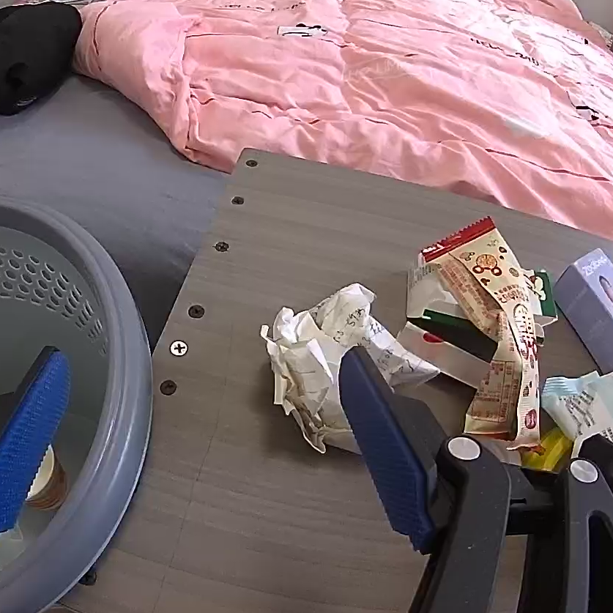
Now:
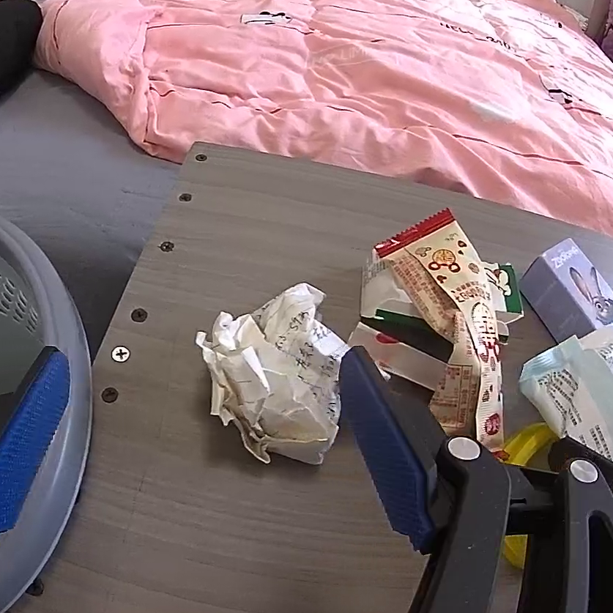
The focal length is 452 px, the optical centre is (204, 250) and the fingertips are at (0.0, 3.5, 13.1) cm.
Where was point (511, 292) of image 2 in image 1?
[546, 297]
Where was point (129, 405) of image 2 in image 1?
[188, 397]
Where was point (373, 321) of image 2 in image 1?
[420, 320]
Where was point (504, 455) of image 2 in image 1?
[540, 450]
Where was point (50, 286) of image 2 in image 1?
[112, 280]
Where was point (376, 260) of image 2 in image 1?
[422, 264]
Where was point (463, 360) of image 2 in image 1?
[507, 357]
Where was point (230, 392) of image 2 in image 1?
[292, 383]
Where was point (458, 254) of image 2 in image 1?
[499, 259]
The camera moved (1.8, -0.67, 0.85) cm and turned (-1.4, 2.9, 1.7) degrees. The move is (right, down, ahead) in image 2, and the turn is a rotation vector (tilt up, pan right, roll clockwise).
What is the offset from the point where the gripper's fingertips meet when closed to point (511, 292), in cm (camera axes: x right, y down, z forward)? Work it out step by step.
In image 1: (546, 297)
Lens distortion: large, but it mostly cancels out here
Corrected for the turn = (546, 297) rotated by (1.4, -2.9, -1.7) degrees = (512, 275)
Disparity in y = 275 − 292 = -17 px
Pixels from centre = 275 − 250 = 25 px
Depth = (focal length × move down − pixels from centre × move ahead) / disparity = (452 × (-0.67) − 25 × 0.85) / (-17) = (-302.84 − 21.25) / (-17) = -324.09 / (-17) = 19.1 cm
Right of the camera ≈ 15.7 cm
Down from the camera ≈ 2.1 cm
From the fingertips = (right, down, depth) − fingertips = (15.7, 2.1, 19.1) − (0.0, 3.5, 13.1) = (15.7, -1.4, 6.0) cm
Between the fingers? no
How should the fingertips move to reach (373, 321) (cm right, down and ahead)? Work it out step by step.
In image 1: (420, 320)
Lens distortion: too large to triangulate
Estimated depth ≈ 21.5 cm
Right of the camera ≈ 8.5 cm
Down from the camera ≈ 3.6 cm
From the fingertips = (right, down, depth) − fingertips = (8.5, 3.6, 21.5) − (0.0, 3.5, 13.1) = (8.5, 0.1, 8.4) cm
Between the fingers? no
